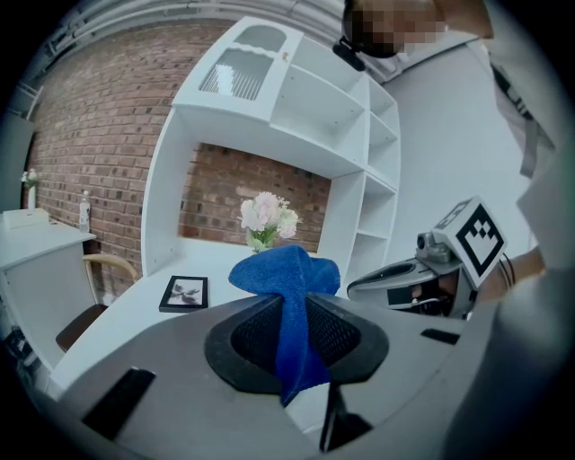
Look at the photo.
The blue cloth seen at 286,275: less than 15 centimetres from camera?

yes

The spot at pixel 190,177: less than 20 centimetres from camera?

no

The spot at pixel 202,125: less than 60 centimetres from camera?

yes

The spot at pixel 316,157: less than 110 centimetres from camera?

yes

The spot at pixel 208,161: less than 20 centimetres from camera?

no

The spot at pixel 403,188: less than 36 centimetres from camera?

no

